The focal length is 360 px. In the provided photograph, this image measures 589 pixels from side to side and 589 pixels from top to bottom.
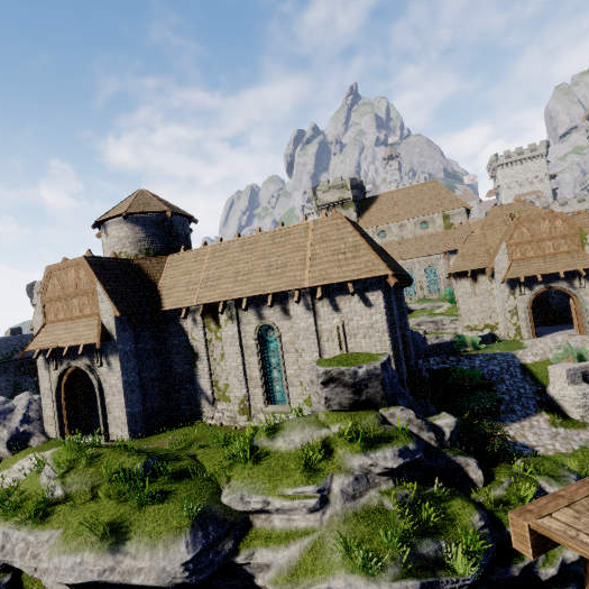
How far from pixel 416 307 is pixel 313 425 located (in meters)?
38.2

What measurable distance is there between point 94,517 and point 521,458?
14.3 m

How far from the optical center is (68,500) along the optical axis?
33.1 ft

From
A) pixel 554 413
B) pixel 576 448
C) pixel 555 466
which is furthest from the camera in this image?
pixel 554 413

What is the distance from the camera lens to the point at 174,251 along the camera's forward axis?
2157 centimetres

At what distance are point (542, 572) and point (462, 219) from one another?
4811 centimetres

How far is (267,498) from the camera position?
9.73 m

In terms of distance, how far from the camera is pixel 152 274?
19.9 meters

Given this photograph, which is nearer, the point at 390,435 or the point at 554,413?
the point at 390,435

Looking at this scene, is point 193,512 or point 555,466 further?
point 555,466

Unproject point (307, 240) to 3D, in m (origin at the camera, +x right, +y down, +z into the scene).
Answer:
(0.58, -2.53, 16.78)

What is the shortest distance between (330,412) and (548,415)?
1345 cm

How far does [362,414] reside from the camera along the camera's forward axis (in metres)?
11.9

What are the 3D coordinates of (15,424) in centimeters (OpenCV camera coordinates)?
(-1465, 681, 1798)

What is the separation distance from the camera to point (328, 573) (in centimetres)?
863

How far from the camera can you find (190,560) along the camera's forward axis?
846 cm

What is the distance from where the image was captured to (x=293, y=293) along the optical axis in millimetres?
16015

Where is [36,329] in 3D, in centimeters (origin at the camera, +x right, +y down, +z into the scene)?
(-1411, 189, 1873)

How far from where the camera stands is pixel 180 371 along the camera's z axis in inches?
743

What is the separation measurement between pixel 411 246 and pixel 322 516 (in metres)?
47.0

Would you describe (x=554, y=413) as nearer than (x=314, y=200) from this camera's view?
Yes

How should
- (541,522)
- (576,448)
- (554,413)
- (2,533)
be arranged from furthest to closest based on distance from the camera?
(554,413) → (576,448) → (2,533) → (541,522)

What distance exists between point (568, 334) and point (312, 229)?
23.2 m
